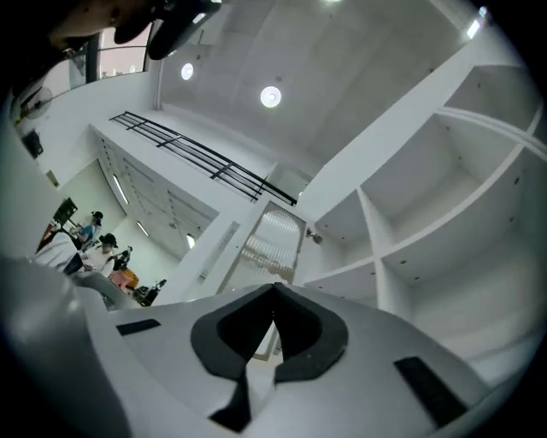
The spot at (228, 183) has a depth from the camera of 2.10 meters.
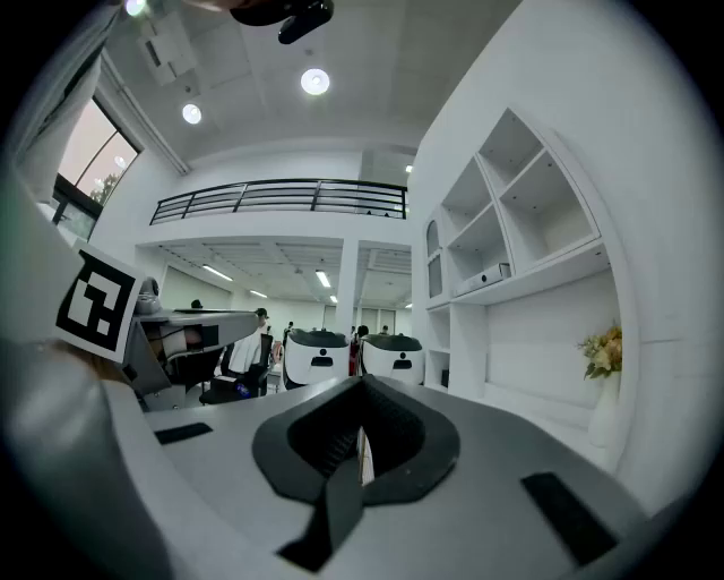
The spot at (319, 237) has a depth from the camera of 2.34 meters.
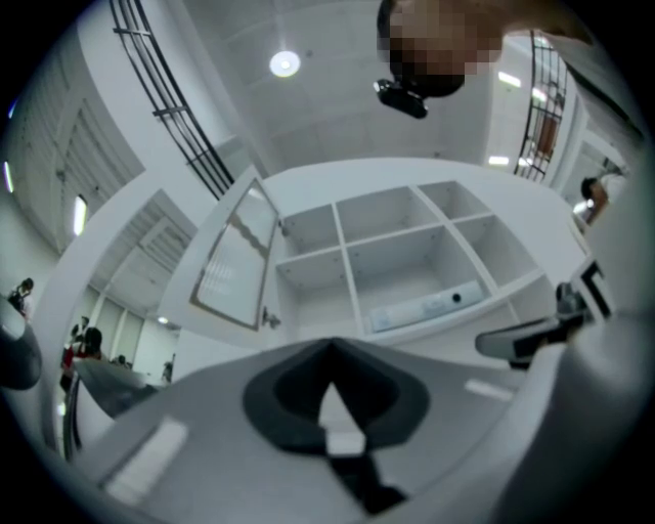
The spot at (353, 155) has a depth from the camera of 3.83 meters.
